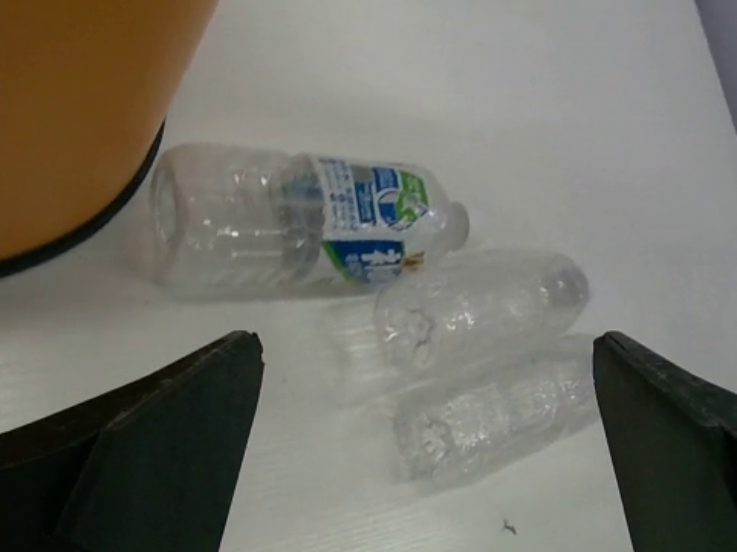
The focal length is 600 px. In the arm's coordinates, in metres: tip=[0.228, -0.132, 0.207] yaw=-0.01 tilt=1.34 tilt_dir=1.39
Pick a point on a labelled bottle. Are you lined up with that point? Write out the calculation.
Labelled bottle: at (301, 213)
Spot straight below the gripper: (208, 430)
Gap right in the picture: about 0.014 m
Gap up in the picture: about 0.098 m
Picture right, in the arm's axes = (cos(yaw), sin(yaw)) = (cos(-0.01), sin(-0.01)) = (1.000, -0.010)
Picture up, in the arm's axes = (-sin(yaw), cos(yaw)) = (0.010, 1.000)
Move = gap right * picture right + gap up * picture up = 0.014 * (1.000, -0.010) + 0.098 * (0.010, 1.000) = (0.015, 0.098) m
Goal = tip + move = (0.228, -0.132) + (0.015, 0.098) = (0.243, -0.034) m
Distance to move = sqrt(0.015^2 + 0.098^2) = 0.099 m
Lined up (within 0.02 m)? 0.099 >= 0.02, so no
